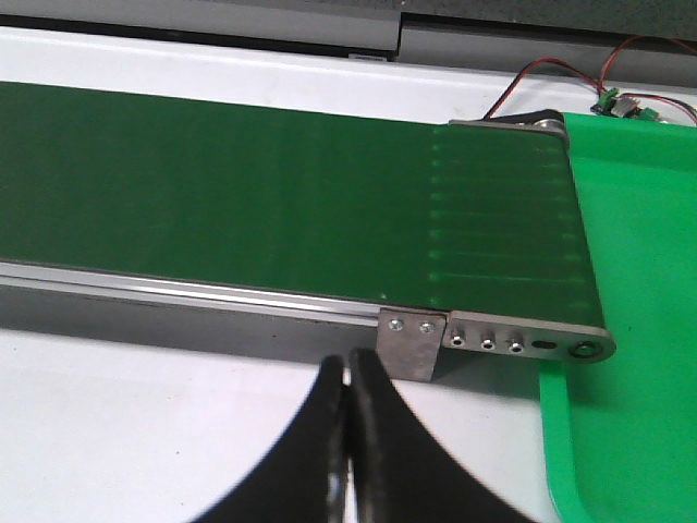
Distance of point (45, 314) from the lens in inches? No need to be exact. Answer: 13 inches
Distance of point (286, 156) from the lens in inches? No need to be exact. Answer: 13 inches
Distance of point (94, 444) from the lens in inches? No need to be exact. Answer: 11 inches
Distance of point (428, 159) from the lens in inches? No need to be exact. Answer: 13 inches
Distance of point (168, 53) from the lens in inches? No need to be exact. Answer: 21 inches
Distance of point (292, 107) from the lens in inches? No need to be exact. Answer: 19 inches
